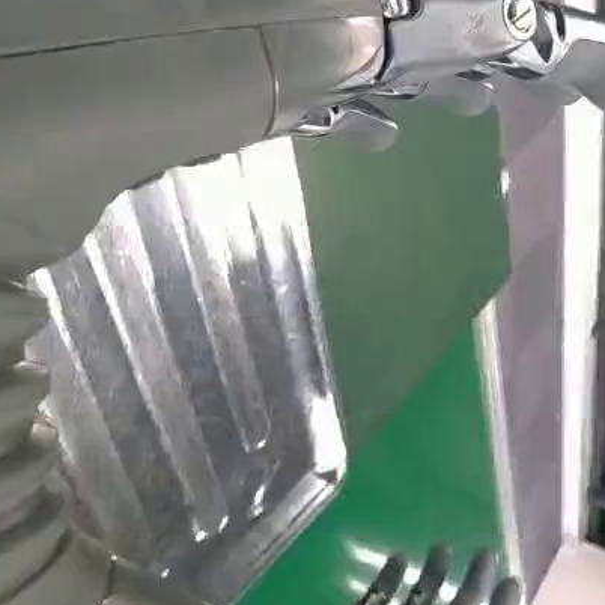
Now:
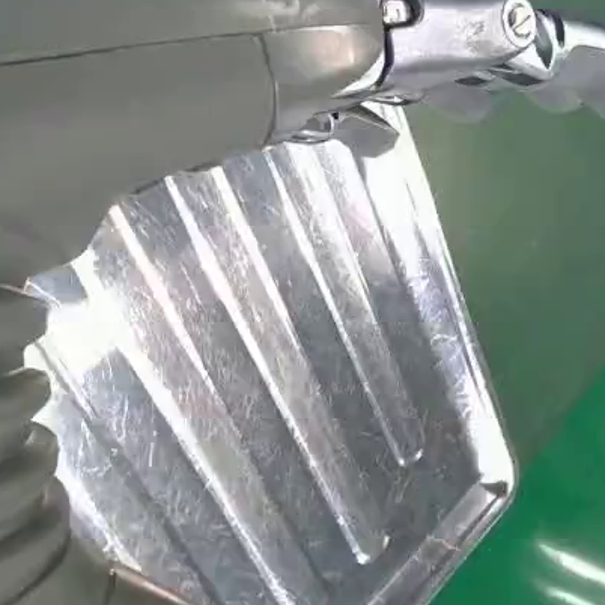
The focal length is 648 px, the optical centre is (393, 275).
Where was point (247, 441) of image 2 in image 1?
[108, 420]
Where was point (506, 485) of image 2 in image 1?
[336, 474]
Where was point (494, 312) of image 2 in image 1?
[339, 316]
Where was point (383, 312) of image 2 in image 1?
[246, 308]
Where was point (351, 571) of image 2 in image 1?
[189, 547]
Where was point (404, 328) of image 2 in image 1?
[263, 325]
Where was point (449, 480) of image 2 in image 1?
[286, 467]
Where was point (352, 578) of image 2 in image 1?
[190, 554]
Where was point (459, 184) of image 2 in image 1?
[322, 196]
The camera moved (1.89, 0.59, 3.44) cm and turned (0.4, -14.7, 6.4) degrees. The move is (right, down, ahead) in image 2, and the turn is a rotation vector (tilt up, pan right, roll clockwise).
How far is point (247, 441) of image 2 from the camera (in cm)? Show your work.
Match in image 1: (108, 420)
Lens distortion: small
Without the rotation = (108, 420) rotated by (-0.4, 14.7, -6.4) degrees = (306, 434)
Parallax in x = 306 - 247 = 59 px
Pixels from centre = 306 - 393 = -87 px
Depth = (focal length * move right - pixels from centre * move ahead) / parallax = (648 * 1.89 - (-87) * 3.44) / 59 = (1224.72 - (-299.28)) / 59 = 1524 / 59 = 25.8 cm
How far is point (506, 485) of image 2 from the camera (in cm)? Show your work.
Match in image 1: (336, 474)
Lens distortion: small
Without the rotation = (336, 474) rotated by (-0.4, 14.7, -6.4) degrees = (527, 478)
Parallax in x = 527 - 506 = 21 px
Pixels from centre = 527 - 393 = 134 px
Depth = (focal length * move right - pixels from centre * move ahead) / parallax = (648 * 1.89 - 134 * 3.44) / 21 = (1224.72 - 460.96) / 21 = 763.76 / 21 = 36.4 cm
